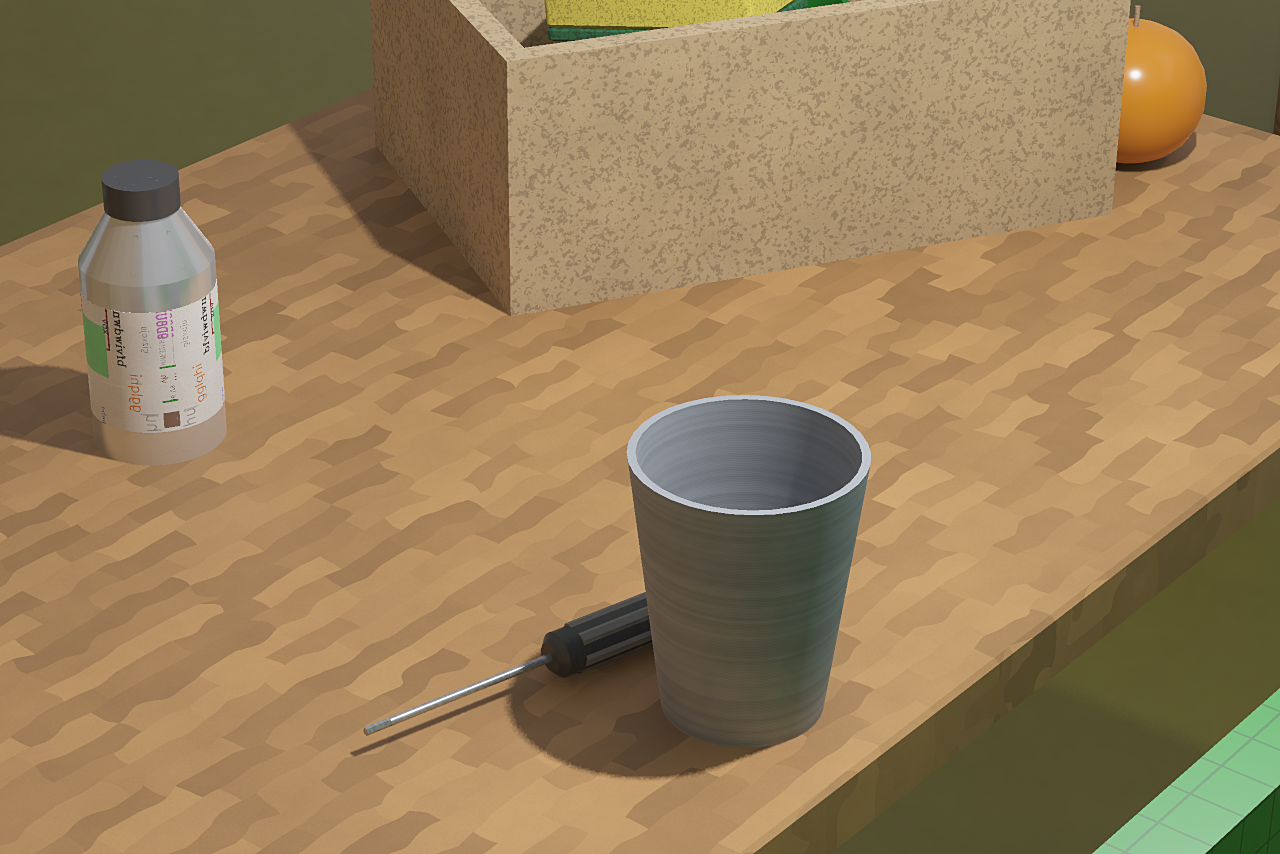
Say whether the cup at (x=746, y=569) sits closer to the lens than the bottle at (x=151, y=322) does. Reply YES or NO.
YES
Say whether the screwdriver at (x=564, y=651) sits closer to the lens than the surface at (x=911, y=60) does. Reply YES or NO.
YES
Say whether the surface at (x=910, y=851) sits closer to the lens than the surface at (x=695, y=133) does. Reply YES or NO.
NO
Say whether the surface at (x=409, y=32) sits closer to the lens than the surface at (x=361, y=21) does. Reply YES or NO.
YES
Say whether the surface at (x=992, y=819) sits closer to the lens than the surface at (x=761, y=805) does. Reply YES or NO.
NO
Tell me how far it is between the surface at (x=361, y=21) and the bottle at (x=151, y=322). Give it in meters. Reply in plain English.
About 2.66 meters.
